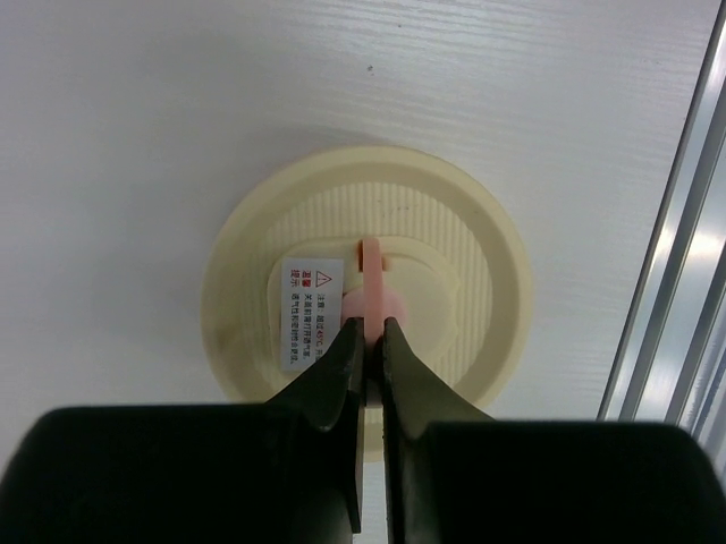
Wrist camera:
<question>What's the depth of the aluminium rail located at [669, 329] in this frame? [cm]</question>
<answer>Around 24.0 centimeters.</answer>
<question>Need depth of the pink handle located at [371, 297] from the camera. [cm]</question>
<answer>14.0 centimeters, roughly.</answer>
<question>Looking at this photo, what's the depth of the cream lid located at [477, 285]? [cm]</question>
<answer>Approximately 15.6 centimeters.</answer>
<question>How far off is the surface at [334, 202] from whoever took this picture? [cm]</question>
<answer>Roughly 14.7 centimeters from the viewpoint.</answer>
<question>Tell me which of the surface at [432, 222] and the surface at [420, 22] sits nearer to the lens.</question>
<answer>Looks like the surface at [432, 222].</answer>
